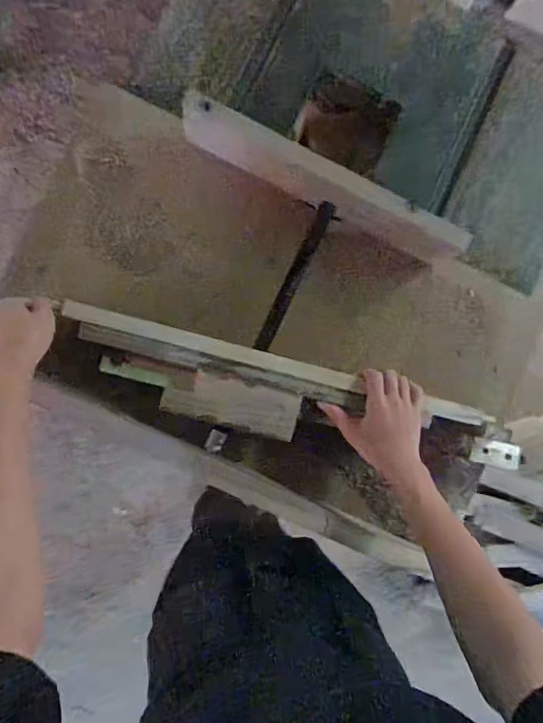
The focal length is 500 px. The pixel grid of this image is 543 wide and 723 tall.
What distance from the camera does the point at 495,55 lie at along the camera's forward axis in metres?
0.824

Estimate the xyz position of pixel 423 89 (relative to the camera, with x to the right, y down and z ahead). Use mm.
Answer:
(244, -436, 806)

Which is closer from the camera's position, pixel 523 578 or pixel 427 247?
pixel 427 247

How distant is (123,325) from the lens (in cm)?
66.0

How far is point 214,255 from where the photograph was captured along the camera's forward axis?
77.1 cm

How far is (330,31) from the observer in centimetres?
82.3

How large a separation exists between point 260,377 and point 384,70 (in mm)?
549

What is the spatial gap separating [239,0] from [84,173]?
14.78 inches

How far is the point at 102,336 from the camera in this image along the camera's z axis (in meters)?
0.668

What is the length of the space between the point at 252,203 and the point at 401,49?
1.155 ft

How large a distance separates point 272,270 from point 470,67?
46.3cm

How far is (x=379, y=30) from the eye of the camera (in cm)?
80.6

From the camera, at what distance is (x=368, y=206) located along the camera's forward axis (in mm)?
750

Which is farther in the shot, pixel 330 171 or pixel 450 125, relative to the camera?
pixel 450 125

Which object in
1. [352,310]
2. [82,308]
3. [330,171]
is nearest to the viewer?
[82,308]

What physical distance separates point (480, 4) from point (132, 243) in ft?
4.900

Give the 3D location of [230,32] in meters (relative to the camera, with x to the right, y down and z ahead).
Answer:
(-0.066, -0.530, 0.810)

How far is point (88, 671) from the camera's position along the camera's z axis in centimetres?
141.2

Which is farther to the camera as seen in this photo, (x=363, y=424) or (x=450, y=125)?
(x=450, y=125)

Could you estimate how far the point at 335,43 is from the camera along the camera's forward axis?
2.720 ft

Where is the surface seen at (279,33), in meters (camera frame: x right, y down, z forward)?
(0.013, -0.537, 0.825)

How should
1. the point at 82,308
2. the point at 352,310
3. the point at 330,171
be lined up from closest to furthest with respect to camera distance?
1. the point at 82,308
2. the point at 330,171
3. the point at 352,310

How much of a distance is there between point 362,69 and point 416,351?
1.553 feet
